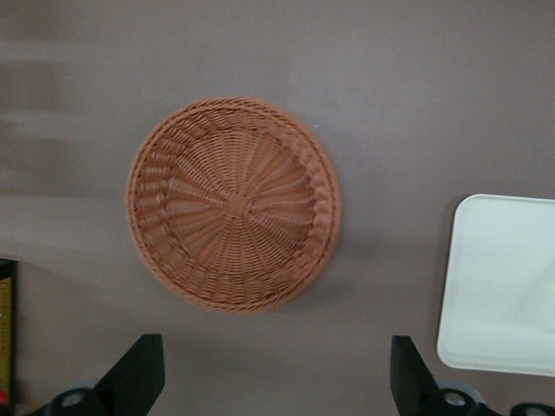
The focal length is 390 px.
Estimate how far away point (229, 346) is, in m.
0.61
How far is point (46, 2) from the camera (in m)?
0.55
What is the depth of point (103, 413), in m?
0.10
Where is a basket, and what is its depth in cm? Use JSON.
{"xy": [234, 206], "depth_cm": 56.0}
